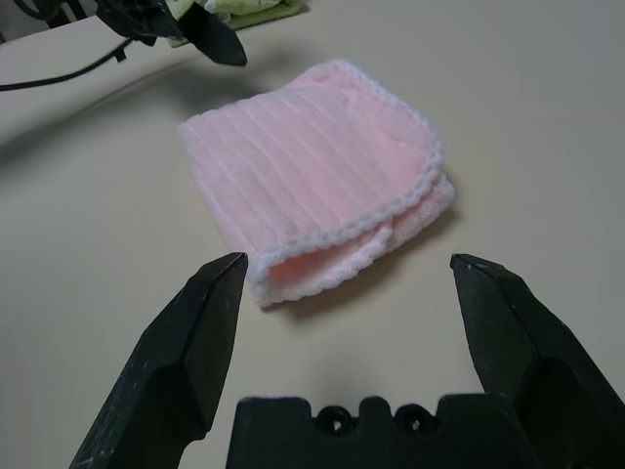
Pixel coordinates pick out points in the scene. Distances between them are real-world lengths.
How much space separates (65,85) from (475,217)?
439 millimetres

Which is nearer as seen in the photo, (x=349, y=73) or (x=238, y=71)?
(x=349, y=73)

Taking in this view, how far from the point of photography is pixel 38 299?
0.226 metres

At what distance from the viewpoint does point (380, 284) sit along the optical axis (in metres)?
0.206

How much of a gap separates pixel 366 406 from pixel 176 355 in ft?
0.130

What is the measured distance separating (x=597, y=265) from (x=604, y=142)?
0.114m

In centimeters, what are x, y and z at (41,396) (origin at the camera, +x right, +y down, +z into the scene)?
(-13.0, 7.9, 18.7)

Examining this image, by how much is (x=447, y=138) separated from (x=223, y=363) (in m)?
0.245

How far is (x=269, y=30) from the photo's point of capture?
1.499 feet

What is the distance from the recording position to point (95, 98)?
1.280 ft

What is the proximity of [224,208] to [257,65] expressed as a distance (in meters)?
0.236

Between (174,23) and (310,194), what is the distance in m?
0.182

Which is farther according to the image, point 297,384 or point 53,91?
point 53,91

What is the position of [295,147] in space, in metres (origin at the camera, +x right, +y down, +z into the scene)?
(-0.007, -0.056, 0.242)

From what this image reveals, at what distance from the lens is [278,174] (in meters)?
0.228

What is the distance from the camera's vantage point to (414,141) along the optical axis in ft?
0.760

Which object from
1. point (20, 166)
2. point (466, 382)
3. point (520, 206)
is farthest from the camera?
point (20, 166)

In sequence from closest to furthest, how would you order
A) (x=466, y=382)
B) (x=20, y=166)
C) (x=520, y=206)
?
(x=466, y=382)
(x=520, y=206)
(x=20, y=166)

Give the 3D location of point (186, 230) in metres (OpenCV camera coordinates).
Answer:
(-0.079, -0.003, 0.250)

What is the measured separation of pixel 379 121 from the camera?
0.816ft

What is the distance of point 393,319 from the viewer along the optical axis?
192mm

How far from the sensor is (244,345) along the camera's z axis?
0.192 m
